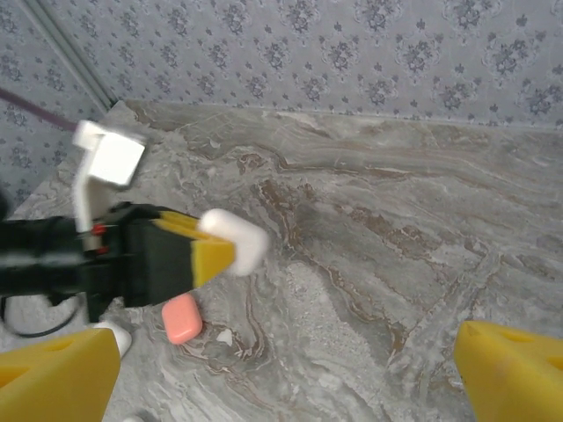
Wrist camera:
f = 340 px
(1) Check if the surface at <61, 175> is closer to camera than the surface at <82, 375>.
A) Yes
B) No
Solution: B)
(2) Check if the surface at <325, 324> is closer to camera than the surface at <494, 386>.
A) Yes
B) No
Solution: B)
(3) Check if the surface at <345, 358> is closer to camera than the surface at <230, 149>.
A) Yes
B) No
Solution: A)
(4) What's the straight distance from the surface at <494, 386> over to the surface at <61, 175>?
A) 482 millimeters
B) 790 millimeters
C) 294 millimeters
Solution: B)
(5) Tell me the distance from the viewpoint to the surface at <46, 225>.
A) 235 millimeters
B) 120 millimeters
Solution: A)
